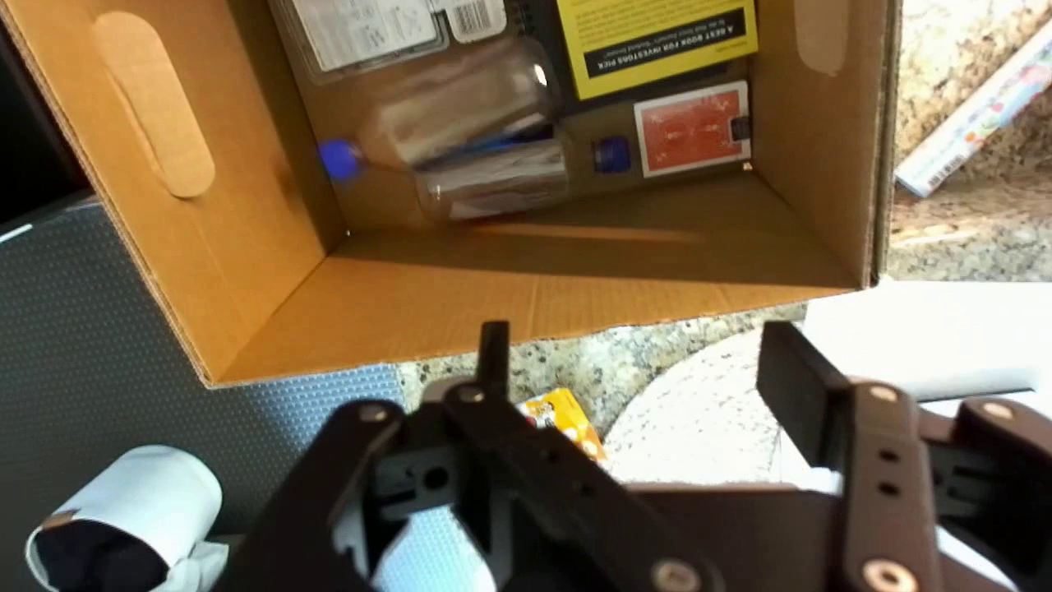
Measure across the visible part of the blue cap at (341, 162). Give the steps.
Physical size ≈ 3.7 cm
Edge pixels: (335, 140), (346, 180)
Size in the image = √((346 - 335)² + (180 - 140)²) = 41 px
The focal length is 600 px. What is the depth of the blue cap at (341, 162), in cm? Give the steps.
Depth = focal length × physical size / size in the image = 600 × 3.7 / 41 = 54.1 cm
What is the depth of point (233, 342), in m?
0.41
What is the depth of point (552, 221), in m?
0.51
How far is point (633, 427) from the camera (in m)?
0.55
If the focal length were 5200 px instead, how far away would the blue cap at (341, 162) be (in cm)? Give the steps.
Depth = focal length × physical size / size in the image = 5200 × 3.7 / 41 = 469.3 cm
